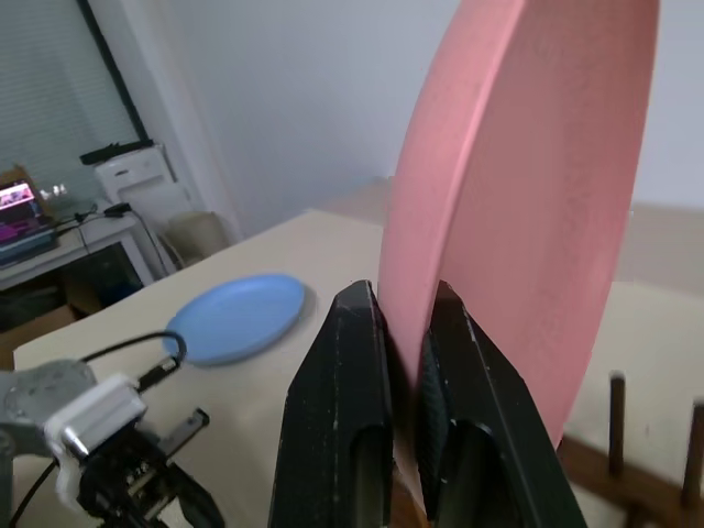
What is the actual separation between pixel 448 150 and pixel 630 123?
0.152 metres

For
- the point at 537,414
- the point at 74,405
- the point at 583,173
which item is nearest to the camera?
the point at 537,414

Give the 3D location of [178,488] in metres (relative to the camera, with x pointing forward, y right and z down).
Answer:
(0.266, -0.104, 0.140)

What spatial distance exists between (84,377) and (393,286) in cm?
32.8

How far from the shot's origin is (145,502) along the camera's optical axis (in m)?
0.259

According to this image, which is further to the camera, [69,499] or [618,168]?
[69,499]

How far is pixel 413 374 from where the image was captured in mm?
69

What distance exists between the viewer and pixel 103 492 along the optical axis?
0.807 feet

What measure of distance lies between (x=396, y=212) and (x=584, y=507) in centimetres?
28.2

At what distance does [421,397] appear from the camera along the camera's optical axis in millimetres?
67

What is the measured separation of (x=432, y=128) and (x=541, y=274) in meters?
0.126

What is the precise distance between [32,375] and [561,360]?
0.347 metres

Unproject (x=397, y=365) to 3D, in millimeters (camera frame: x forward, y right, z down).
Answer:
(72, 8, 17)

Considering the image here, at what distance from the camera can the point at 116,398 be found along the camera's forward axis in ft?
0.798

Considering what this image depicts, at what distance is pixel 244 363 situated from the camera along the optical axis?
1.646 ft

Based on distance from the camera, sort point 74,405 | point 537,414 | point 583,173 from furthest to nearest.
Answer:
point 74,405 → point 583,173 → point 537,414

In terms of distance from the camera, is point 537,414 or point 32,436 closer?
point 537,414

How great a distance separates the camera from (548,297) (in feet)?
0.589

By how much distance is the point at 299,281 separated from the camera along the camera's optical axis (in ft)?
2.193

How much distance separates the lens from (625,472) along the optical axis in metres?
0.266

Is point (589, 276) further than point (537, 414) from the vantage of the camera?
Yes

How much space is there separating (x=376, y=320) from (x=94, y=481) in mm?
257

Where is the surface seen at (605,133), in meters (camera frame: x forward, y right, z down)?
(0.169, 0.102, -0.051)
